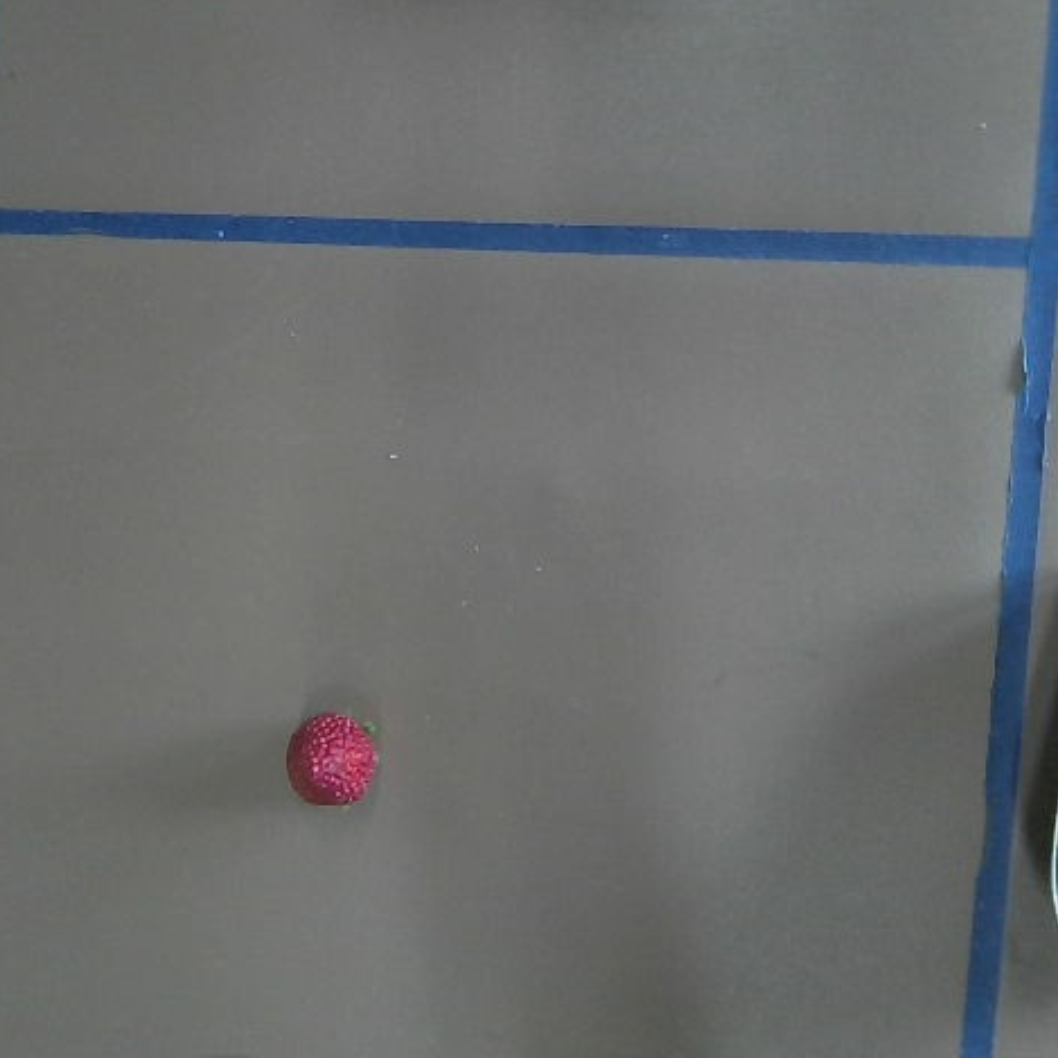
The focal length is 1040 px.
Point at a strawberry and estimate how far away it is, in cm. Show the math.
Position in the image: (332, 759)
Edge pixels: (331, 713), (331, 804)
Apparent size = 804 - 713 = 91 px
Physical size: about 3.1 cm
Distance from the camera = focal length * physical size / apparent size = 1040 * 3.1 / 91 = 35.4 cm
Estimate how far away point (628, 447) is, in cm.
36.3
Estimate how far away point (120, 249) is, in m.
0.398
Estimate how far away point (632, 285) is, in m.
0.364
